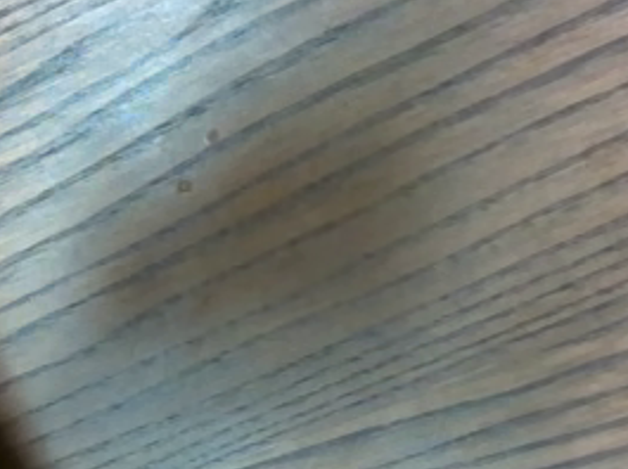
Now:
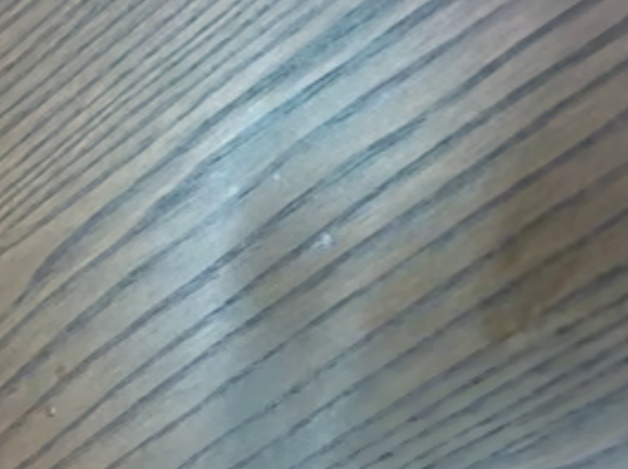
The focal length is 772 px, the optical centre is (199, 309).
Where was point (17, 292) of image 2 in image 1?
[179, 26]
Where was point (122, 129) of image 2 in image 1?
out of view
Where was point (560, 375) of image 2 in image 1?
out of view
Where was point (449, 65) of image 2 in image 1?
out of view
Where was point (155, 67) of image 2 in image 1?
out of view
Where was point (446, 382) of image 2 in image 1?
out of view
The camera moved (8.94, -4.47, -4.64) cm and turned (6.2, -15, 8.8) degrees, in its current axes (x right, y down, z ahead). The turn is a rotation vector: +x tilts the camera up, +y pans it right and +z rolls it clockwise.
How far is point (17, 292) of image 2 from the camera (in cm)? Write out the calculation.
Match in image 1: (179, 26)
Lens distortion: small
Corrected for the turn = (179, 26) rotated by (-6.2, 15, -8.8) degrees = (344, 104)
Shift in x = 344 − 17 = 327 px
Pixels from centre = 344 − 199 = 145 px
Depth = (focal length × move right − pixels from centre × move ahead) / shift = (772 × 8.94 − 145 × (-4.64)) / 327 = (6901.68 − (-672.8)) / 327 = 7574.48 / 327 = 23.2 cm
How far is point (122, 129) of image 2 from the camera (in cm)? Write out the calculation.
Match in image 1: out of view, so can't triangulate
Depth ≈ 21.3 cm
